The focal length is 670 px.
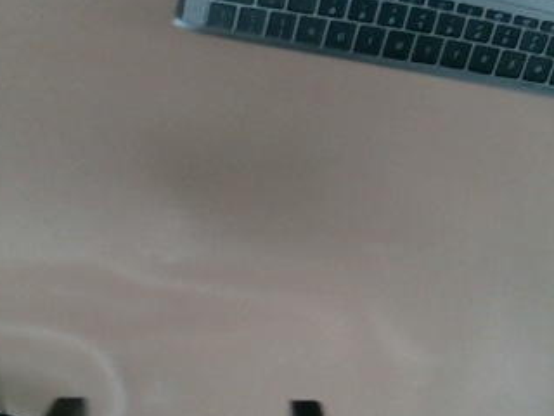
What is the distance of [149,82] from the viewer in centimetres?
44.2

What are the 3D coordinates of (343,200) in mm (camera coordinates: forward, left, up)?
(509, -49, 6)

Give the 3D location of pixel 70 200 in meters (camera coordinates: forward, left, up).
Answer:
(0.495, 0.156, 0.006)

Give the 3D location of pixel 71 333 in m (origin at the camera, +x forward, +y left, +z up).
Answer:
(0.578, 0.179, -0.109)

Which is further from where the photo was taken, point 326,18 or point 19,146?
point 19,146

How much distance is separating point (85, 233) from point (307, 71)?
21.3 cm

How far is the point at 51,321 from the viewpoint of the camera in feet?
1.864

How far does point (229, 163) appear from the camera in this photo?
483 millimetres

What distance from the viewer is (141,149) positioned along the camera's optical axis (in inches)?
18.56

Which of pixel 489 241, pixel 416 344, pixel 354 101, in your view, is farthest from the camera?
pixel 416 344

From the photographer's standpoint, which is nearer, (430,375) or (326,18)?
(326,18)

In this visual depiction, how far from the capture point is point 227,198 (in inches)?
19.72

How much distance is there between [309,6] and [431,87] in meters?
0.103

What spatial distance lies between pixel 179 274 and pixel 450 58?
0.266m

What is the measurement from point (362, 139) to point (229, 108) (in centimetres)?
9.7

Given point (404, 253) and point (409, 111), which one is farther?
point (404, 253)

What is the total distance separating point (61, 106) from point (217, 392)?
0.320m

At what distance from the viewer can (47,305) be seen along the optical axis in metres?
0.558

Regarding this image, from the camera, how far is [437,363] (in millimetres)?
625

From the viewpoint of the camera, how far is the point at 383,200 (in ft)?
1.677

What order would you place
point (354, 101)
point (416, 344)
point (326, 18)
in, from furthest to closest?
point (416, 344) > point (354, 101) > point (326, 18)

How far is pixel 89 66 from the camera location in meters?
0.433

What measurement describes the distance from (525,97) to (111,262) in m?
0.331
